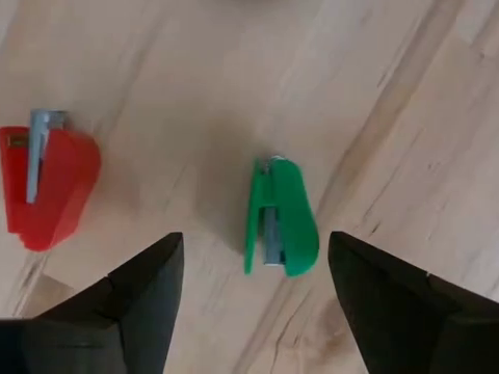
To centre the red stapler seen at (48, 187) by trimming the frame, which side should I trim, right or left?
Answer: right
Which way would a fan aimed from the small green stapler seen at (281, 217) at the red stapler seen at (48, 187) push the air, left or right as seen by the camera?
Answer: left
